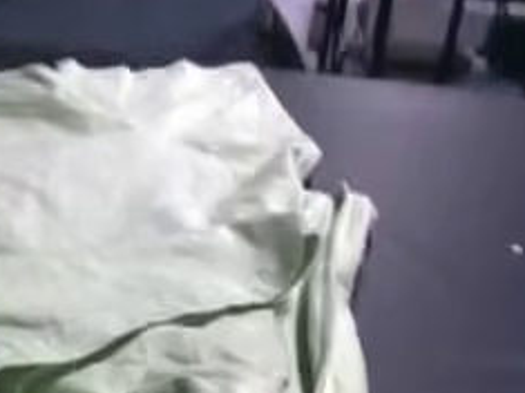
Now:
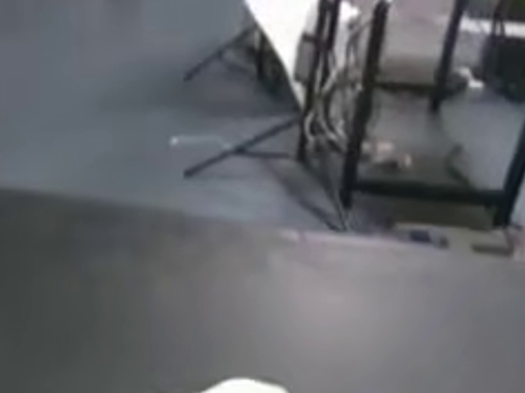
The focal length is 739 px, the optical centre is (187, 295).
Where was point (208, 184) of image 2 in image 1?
hidden
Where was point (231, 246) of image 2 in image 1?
[282, 81]
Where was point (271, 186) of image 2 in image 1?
hidden
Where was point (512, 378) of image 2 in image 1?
[503, 149]
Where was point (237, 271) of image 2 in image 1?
[289, 94]
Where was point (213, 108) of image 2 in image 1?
hidden
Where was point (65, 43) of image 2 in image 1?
[84, 27]
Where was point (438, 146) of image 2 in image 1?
hidden
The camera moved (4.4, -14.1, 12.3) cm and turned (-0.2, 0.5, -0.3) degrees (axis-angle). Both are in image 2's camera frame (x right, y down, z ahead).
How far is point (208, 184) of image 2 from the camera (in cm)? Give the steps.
Match in image 1: hidden, so can't triangulate
Depth ≈ 238.2 cm
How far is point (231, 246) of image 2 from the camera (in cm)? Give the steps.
Match in image 1: (282, 81)
Lens distortion: small
Corrected for the turn = (282, 81) rotated by (0.2, -0.5, 0.3) degrees = (277, 79)
Shift in y = 79 − 246 = -167 px
Pixels from centre = 79 − 295 = -216 px
Depth = (focal length × move down − pixels from centre × move ahead) ÷ shift = (739 × (-14.1) − (-216) × 12.3) ÷ (-167) = (-10419.9 − (-2656.8)) ÷ (-167) = -7763.1 ÷ (-167) = 46.5 cm
